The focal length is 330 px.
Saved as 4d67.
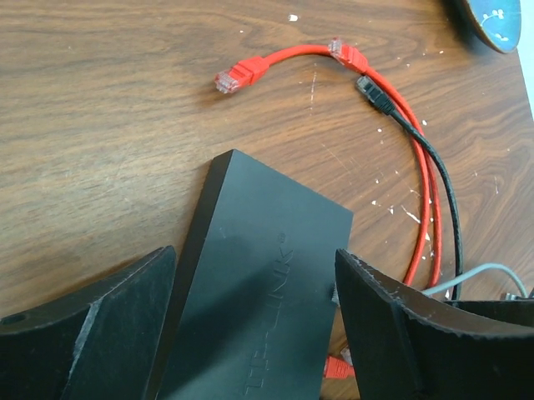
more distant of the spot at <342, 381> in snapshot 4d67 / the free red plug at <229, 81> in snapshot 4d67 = spot at <342, 381> in snapshot 4d67
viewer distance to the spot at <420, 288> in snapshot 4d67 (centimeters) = 30.6
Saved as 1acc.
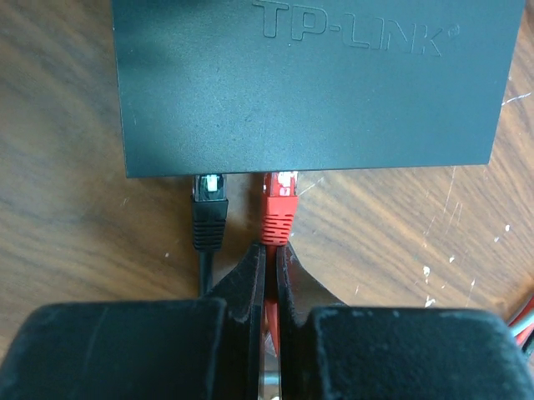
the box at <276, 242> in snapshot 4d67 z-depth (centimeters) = 18.3
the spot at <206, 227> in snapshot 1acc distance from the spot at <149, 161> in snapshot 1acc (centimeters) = 3.8
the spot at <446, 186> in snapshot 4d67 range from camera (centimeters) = 32.2
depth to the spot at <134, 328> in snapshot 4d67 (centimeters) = 10.3
